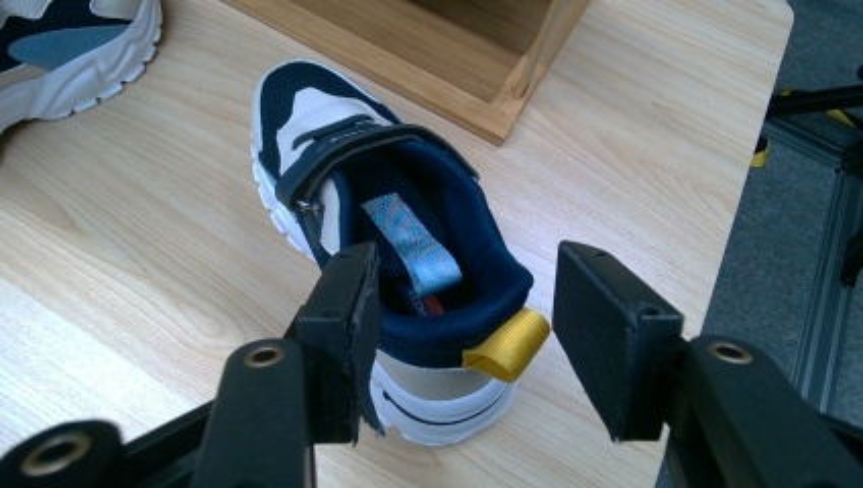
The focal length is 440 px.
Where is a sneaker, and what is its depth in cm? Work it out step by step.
Position in the image: (363, 179)
Opposite edges: (300, 61), (495, 420)
Size in pixels = sqrt((495 - 300)^2 + (420 - 61)^2) = 409 px
Real size: about 21.5 cm
Distance = focal length * real size / size in pixels = 440 * 21.5 / 409 = 23.1 cm
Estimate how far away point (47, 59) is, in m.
0.257
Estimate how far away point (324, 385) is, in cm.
7.4
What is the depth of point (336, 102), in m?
0.233
